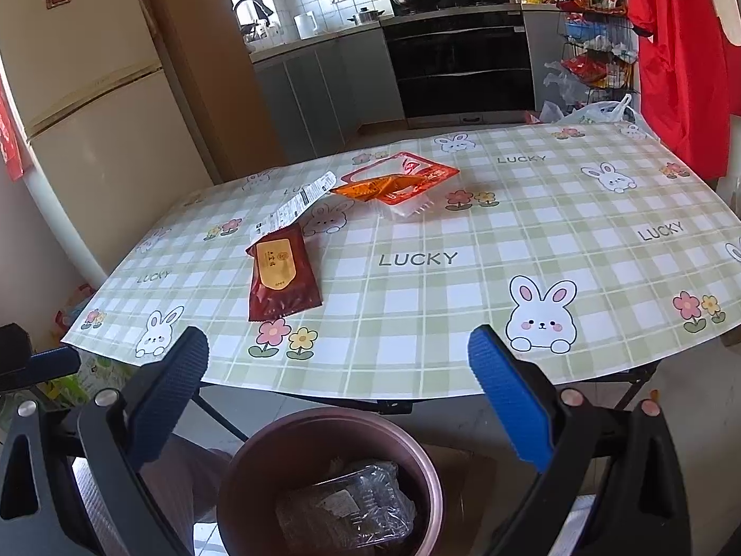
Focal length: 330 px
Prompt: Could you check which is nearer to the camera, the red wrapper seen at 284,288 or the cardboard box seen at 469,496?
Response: The red wrapper, by the look of it.

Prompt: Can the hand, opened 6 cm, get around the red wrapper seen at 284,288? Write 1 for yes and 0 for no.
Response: 0

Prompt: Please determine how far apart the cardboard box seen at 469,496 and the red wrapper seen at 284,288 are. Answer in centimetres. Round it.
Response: approx 58 cm

